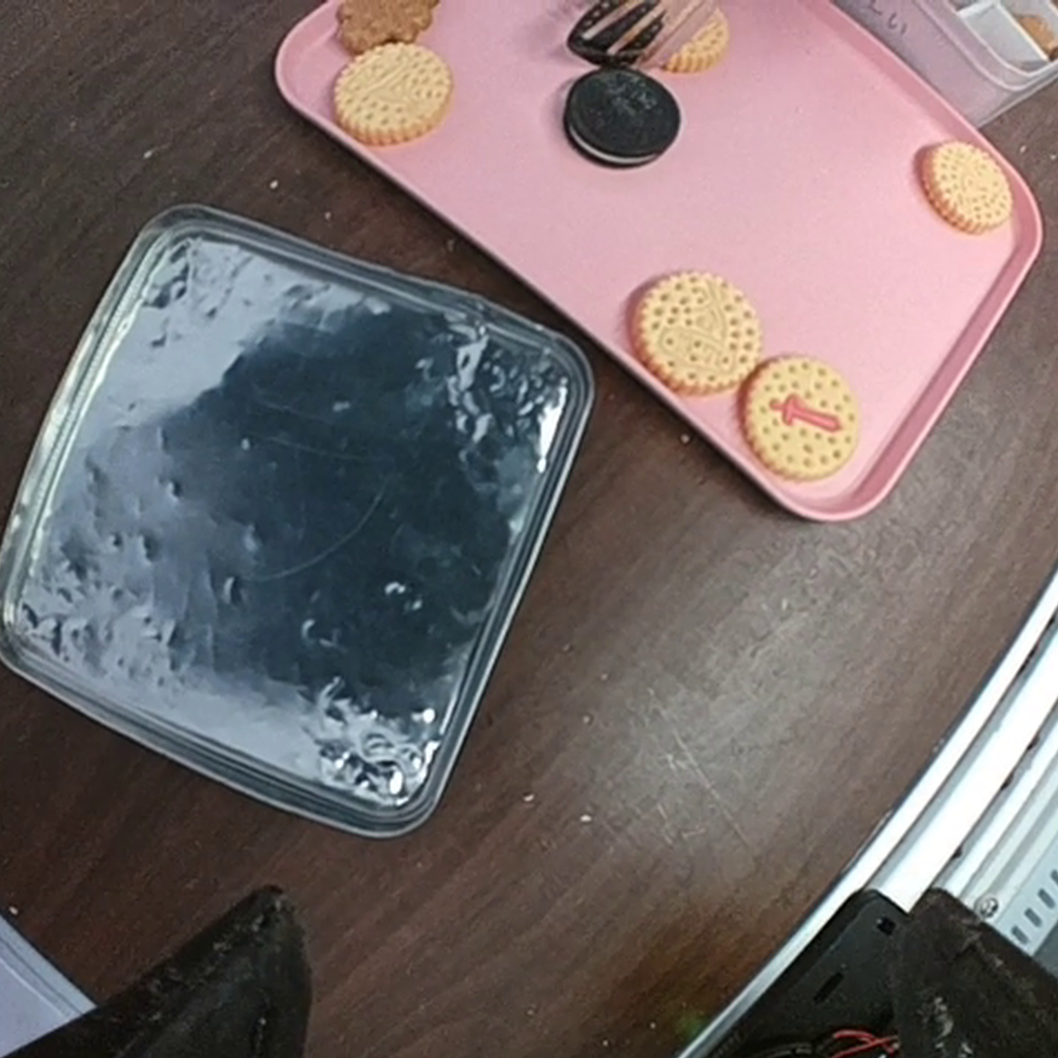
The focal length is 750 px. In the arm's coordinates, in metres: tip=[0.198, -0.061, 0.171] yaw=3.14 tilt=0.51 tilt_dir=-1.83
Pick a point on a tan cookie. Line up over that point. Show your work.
Tan cookie: at (799, 404)
Going straight down, the gripper lands at: (535, 736)
Offset right in the picture ≈ 0.097 m
Offset up in the picture ≈ 0.120 m
Picture right, in the arm's axes = (cos(yaw), sin(yaw)) = (cos(3.14), sin(3.14)) = (-1.000, 0.002)
Picture up, in the arm's axes = (-sin(yaw), cos(yaw)) = (-0.002, -1.000)
Move = offset right · picture right + offset up · picture up = 0.097 · (-1.000, 0.002) + 0.120 · (-0.002, -1.000) = (-0.097, -0.120) m
New position = tip + move = (0.198, -0.061) + (-0.097, -0.120) = (0.101, -0.181) m
Distance to move = √((-0.097)² + (-0.120)²) = 0.154 m
Lined up before moving (within 0.02 m)? 0.154 ≥ 0.02, so no
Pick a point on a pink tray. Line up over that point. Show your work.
Pink tray: at (784, 189)
Going straight down, the gripper lands at: (535, 736)
Offset right in the picture ≈ 0.100 m
Offset up in the picture ≈ 0.217 m
Picture right, in the arm's axes = (cos(yaw), sin(yaw)) = (cos(3.14), sin(3.14)) = (-1.000, 0.002)
Picture up, in the arm's axes = (-sin(yaw), cos(yaw)) = (-0.002, -1.000)
Move = offset right · picture right + offset up · picture up = 0.100 · (-1.000, 0.002) + 0.217 · (-0.002, -1.000) = (-0.100, -0.217) m
New position = tip + move = (0.198, -0.061) + (-0.100, -0.217) = (0.098, -0.278) m
Distance to move = √((-0.100)² + (-0.217)²) = 0.239 m
Lined up before moving (within 0.02 m)? 0.239 ≥ 0.02, so no
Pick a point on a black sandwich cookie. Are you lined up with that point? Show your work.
Black sandwich cookie: at (622, 116)
Going straight down, the gripper lands at: (535, 736)
Offset right in the picture ≈ 0.029 m
Offset up in the picture ≈ 0.235 m
Picture right, in the arm's axes = (cos(yaw), sin(yaw)) = (cos(3.14), sin(3.14)) = (-1.000, 0.002)
Picture up, in the arm's axes = (-sin(yaw), cos(yaw)) = (-0.002, -1.000)
Move = offset right · picture right + offset up · picture up = 0.029 · (-1.000, 0.002) + 0.235 · (-0.002, -1.000) = (-0.029, -0.235) m
New position = tip + move = (0.198, -0.061) + (-0.029, -0.235) = (0.169, -0.296) m
Distance to move = √((-0.029)² + (-0.235)²) = 0.237 m
Lined up (within 0.02 m)? 0.237 ≥ 0.02, so no
